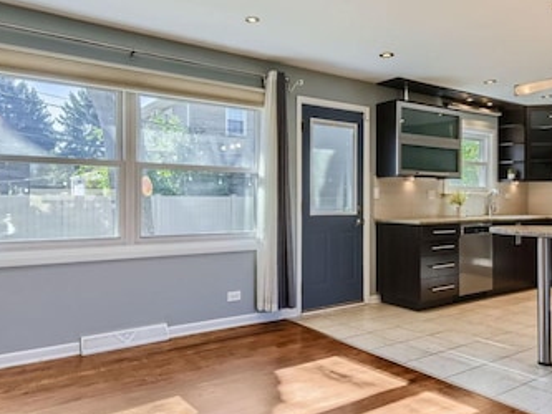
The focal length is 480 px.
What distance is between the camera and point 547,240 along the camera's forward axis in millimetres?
3155

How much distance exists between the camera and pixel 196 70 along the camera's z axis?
421 centimetres

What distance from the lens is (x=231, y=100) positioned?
4.38m

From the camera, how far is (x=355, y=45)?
407 centimetres

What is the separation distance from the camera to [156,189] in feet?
13.6

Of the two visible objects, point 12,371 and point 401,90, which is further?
point 401,90

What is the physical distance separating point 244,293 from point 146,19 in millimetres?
2521

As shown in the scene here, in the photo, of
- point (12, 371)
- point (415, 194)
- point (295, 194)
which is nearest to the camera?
point (12, 371)

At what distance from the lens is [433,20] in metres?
3.46

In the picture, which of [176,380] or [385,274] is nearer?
[176,380]

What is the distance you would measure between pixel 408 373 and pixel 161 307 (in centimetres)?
206

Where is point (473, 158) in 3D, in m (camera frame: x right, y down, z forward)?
(2.74, -0.68, 6.47)

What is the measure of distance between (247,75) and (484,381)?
317 centimetres

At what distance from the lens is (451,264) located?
5.19 meters

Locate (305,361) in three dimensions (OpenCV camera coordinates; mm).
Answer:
(232, 1122, 3579)

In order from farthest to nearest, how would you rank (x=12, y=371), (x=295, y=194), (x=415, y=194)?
1. (x=415, y=194)
2. (x=295, y=194)
3. (x=12, y=371)

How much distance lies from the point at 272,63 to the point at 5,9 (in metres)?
2.22

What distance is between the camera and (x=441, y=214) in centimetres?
602

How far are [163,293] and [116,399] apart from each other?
4.03ft

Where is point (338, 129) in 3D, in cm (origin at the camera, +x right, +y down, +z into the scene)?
(70, -85, 518)

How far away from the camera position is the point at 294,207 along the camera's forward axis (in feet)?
15.8

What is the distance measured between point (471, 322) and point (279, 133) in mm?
2560

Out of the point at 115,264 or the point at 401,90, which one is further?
the point at 401,90
